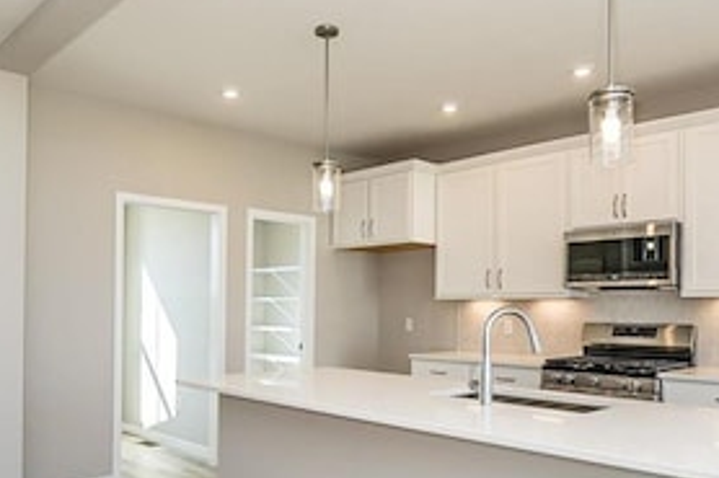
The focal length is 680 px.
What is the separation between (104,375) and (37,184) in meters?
1.37

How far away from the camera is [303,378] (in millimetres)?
3411

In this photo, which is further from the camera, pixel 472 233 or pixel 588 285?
pixel 472 233

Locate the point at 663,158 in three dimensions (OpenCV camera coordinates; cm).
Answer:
(188, -47, 433)

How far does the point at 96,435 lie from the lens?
15.1ft

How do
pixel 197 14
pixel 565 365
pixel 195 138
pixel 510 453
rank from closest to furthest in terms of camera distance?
1. pixel 510 453
2. pixel 197 14
3. pixel 565 365
4. pixel 195 138

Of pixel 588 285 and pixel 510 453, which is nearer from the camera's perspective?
pixel 510 453

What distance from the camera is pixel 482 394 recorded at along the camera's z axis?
8.80ft

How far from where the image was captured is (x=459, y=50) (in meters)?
3.92

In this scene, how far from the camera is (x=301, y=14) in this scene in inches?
136

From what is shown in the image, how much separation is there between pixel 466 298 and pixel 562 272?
0.93 m

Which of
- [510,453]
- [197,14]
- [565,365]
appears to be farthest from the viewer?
[565,365]

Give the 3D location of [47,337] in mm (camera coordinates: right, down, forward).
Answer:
(-2089, 676, 4426)

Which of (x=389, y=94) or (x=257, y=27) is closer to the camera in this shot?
(x=257, y=27)

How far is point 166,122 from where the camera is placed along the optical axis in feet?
16.9

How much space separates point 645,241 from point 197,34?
291cm

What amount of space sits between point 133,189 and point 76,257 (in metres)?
0.65

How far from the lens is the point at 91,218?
4684mm

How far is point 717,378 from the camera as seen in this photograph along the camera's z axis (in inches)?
145

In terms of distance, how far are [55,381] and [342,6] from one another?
120 inches

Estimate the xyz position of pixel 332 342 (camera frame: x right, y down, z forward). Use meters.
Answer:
(-0.25, 0.95, 5.98)

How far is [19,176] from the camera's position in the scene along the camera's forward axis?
13.3 feet

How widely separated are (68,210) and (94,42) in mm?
1283
